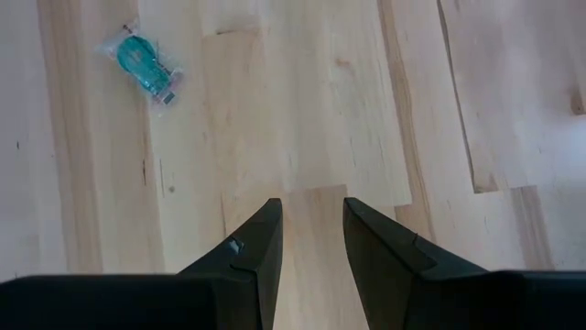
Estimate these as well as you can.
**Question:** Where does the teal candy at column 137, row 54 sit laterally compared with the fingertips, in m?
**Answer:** left: 0.119

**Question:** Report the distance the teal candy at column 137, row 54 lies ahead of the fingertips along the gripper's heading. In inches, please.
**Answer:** 4.9

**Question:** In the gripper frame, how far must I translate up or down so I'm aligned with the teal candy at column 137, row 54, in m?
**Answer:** up: 0.054

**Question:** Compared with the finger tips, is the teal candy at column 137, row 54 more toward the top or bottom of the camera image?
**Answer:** top

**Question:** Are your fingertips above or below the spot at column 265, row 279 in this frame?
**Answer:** above

